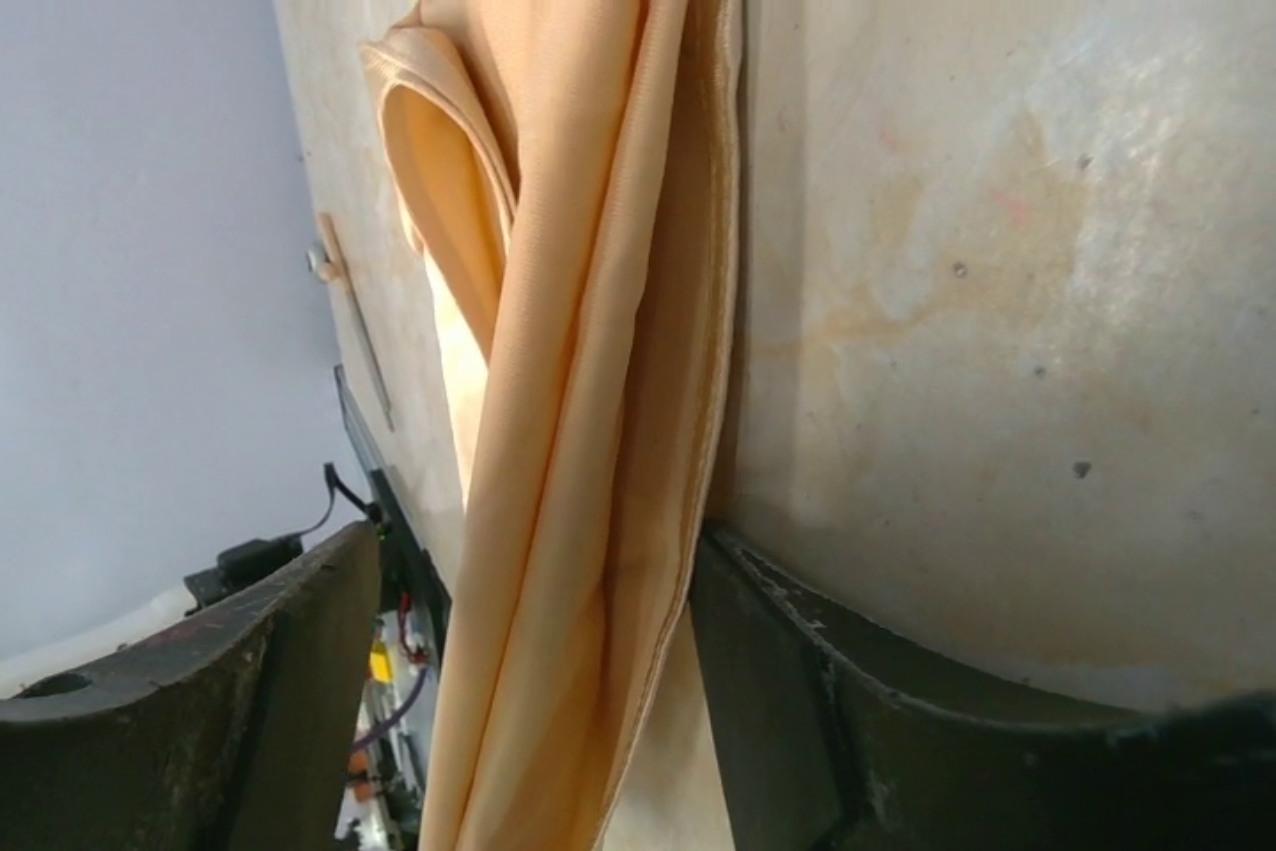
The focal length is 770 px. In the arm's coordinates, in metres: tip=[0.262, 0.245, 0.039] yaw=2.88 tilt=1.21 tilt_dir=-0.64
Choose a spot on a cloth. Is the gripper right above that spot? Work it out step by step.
Cloth: pixel (557, 116)
Where the gripper would land: (534, 536)
Error right in the picture ≈ -0.003 m
Error up in the picture ≈ 0.075 m
Picture right, in the arm's axes = (cos(yaw), sin(yaw)) = (cos(2.88), sin(2.88)) = (-0.966, 0.259)
Picture up, in the arm's axes = (-sin(yaw), cos(yaw)) = (-0.259, -0.966)
Move = error right * picture right + error up * picture up = -0.003 * (-0.966, 0.259) + 0.075 * (-0.259, -0.966) = (-0.017, -0.073) m
New position = tip + move = (0.262, 0.245) + (-0.017, -0.073) = (0.245, 0.172) m
Length of the move = sqrt((-0.017)^2 + (-0.073)^2) = 0.075 m
Lined up (within 0.02 m)? 0.075 >= 0.02, so no
